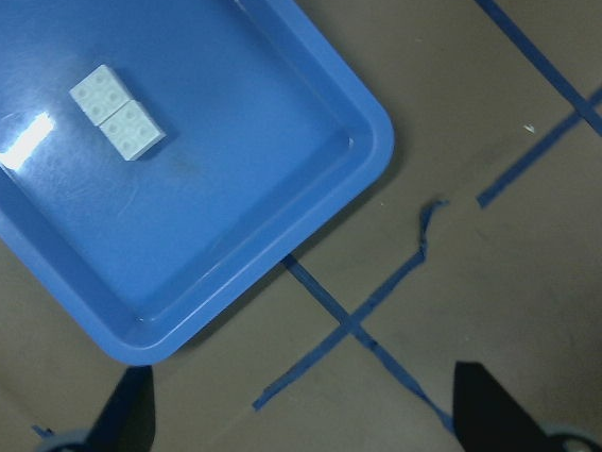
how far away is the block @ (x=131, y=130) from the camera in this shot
35.6 cm.
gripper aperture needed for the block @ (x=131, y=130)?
3.3 cm.
